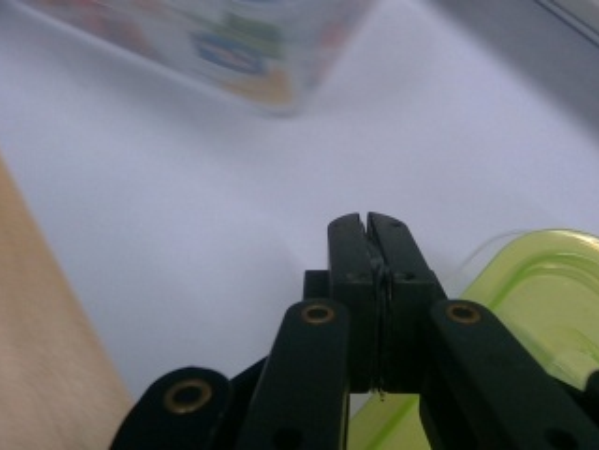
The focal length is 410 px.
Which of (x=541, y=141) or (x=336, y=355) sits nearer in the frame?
(x=336, y=355)

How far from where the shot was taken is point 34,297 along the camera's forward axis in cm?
17.4

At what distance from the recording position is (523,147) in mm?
166

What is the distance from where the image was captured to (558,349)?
13.0cm

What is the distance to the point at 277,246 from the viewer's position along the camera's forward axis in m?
0.158

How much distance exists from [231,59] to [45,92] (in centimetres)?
9.7

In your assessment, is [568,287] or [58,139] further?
[58,139]

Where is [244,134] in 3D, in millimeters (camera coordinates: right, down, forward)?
(-23, -39, 179)

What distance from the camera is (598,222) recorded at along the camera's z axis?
0.494 feet

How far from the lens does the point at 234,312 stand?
0.150 m

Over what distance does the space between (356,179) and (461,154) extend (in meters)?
0.046

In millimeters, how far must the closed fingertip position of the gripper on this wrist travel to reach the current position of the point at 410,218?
54

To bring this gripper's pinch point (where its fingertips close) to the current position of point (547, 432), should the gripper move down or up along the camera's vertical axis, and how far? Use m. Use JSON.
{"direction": "down", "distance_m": 0.017}

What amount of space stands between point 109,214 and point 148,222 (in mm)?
17

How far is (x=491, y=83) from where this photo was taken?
17.9 cm

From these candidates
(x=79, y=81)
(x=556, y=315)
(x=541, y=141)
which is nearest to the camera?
(x=556, y=315)

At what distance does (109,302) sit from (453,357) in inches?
5.26

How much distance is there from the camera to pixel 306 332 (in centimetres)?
6.6

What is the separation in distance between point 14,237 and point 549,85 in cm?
24.8

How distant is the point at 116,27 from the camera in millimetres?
206

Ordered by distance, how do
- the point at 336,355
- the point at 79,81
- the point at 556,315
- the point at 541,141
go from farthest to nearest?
the point at 79,81 → the point at 541,141 → the point at 556,315 → the point at 336,355

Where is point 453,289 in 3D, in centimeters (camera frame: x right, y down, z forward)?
(5.6, 2.3, 14.2)

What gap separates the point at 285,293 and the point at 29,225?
121 mm

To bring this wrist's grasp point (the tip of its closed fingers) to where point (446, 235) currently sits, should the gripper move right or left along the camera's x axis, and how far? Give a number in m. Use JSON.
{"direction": "right", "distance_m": 0.040}

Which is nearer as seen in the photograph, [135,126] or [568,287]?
[568,287]

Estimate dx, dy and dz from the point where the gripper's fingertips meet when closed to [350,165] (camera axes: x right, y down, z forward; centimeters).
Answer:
(0.5, -3.1, 5.7)

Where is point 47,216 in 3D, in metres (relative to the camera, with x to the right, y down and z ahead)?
(-0.101, -0.003, 0.170)
